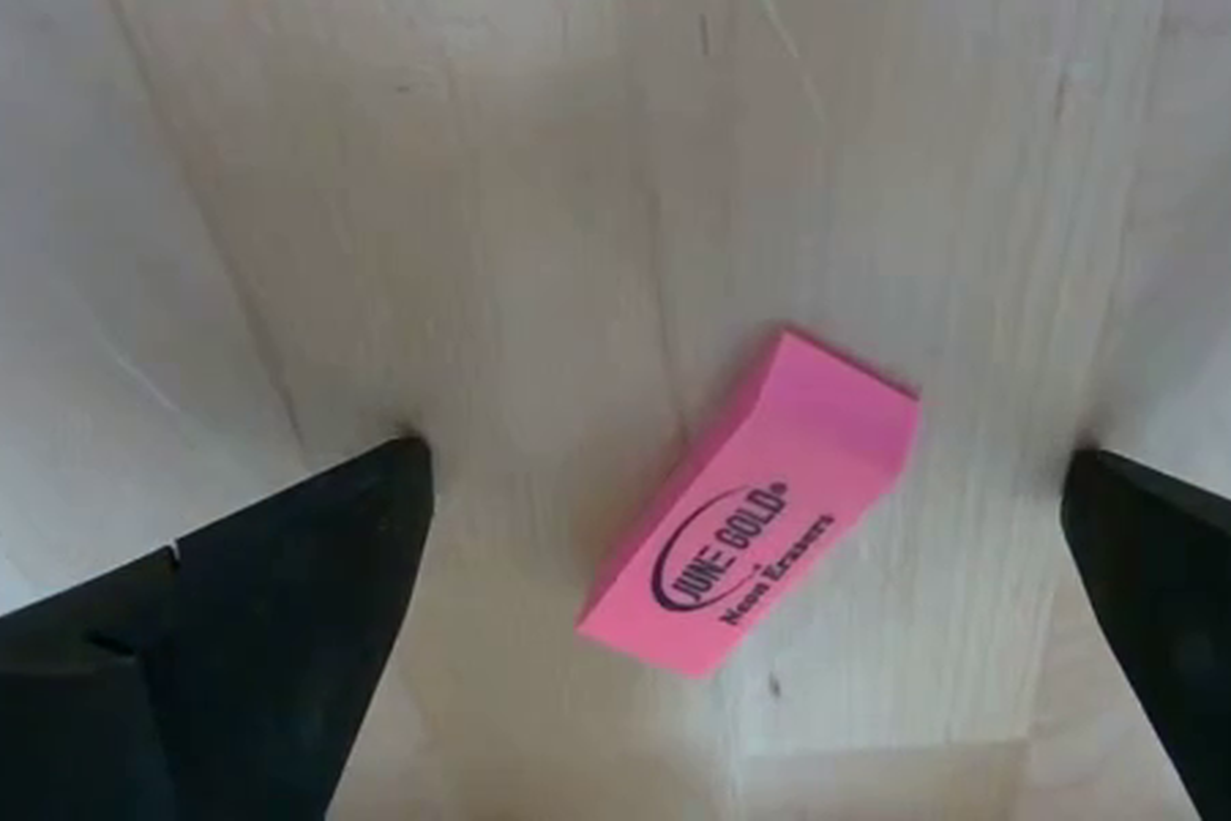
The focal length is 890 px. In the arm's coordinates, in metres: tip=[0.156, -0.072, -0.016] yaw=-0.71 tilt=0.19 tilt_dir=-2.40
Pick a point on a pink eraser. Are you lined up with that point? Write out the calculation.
Pink eraser: pixel (749, 527)
Spot straight below the gripper: (750, 493)
Offset right in the picture ≈ 0.000 m
Offset up in the picture ≈ 0.000 m
Picture right, in the arm's axes = (cos(yaw), sin(yaw)) = (cos(-0.71), sin(-0.71)) = (0.758, -0.652)
Picture up, in the arm's axes = (-sin(yaw), cos(yaw)) = (0.652, 0.758)
Move = offset right × picture right + offset up × picture up = 0.000 × (0.758, -0.652) + 0.000 × (0.652, 0.758) = (0.000, 0.000) m
Target = tip + move = (0.156, -0.072) + (0.000, 0.000) = (0.156, -0.072) m
Length of the move = √(0.000² + 0.000²) = 0.000 m
Lined up (within 0.02 m)? 0.000 < 0.02, so yes
